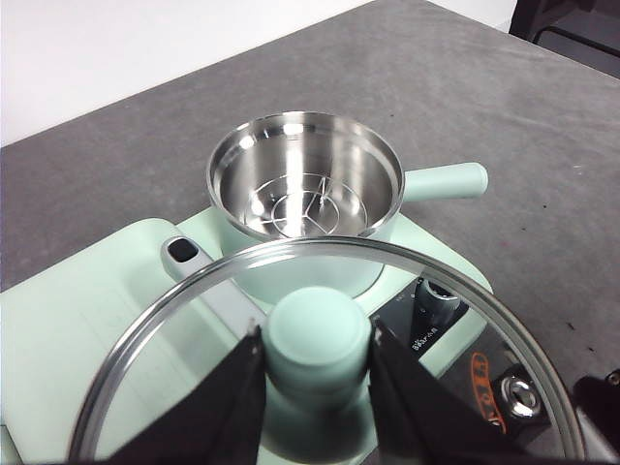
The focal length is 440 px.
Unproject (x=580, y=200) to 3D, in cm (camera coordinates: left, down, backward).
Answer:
(-32.2, -4.0, -54.1)

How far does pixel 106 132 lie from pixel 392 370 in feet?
1.992

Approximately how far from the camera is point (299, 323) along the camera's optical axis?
11.4 centimetres

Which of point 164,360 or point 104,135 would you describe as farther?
point 104,135

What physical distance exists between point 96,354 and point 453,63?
69.6 centimetres

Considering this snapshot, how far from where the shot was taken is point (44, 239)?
470 mm

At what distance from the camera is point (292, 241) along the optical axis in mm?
197

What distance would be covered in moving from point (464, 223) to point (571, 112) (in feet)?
1.021

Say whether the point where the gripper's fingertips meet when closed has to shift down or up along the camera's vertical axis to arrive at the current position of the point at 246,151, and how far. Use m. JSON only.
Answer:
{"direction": "up", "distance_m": 0.100}

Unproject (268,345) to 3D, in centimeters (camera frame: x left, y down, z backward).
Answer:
(1.2, 2.8, -10.8)

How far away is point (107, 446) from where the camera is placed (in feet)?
0.860

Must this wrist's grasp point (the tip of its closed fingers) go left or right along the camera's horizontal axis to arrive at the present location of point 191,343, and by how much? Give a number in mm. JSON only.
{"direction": "left", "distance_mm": 88}

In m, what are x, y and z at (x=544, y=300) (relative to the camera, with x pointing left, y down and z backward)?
(-0.228, 0.068, -0.443)

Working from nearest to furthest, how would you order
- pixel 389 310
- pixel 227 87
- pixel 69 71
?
pixel 389 310, pixel 69 71, pixel 227 87

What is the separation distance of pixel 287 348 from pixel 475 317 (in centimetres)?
29.2

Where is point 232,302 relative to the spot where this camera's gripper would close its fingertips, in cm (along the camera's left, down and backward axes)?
(5.5, 1.5, -16.0)

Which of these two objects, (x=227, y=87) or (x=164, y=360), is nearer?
(x=164, y=360)

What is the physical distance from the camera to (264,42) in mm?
778

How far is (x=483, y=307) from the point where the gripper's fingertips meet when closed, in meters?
0.076

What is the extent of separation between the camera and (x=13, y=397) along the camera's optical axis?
0.279 metres

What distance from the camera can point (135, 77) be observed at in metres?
0.645

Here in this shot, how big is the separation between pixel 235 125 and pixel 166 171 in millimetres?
125

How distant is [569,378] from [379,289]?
0.615 feet

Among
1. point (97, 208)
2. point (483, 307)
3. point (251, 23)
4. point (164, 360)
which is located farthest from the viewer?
point (251, 23)

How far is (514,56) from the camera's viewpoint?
0.771m

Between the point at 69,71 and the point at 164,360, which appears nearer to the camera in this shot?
the point at 164,360

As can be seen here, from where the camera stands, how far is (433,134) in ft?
2.034
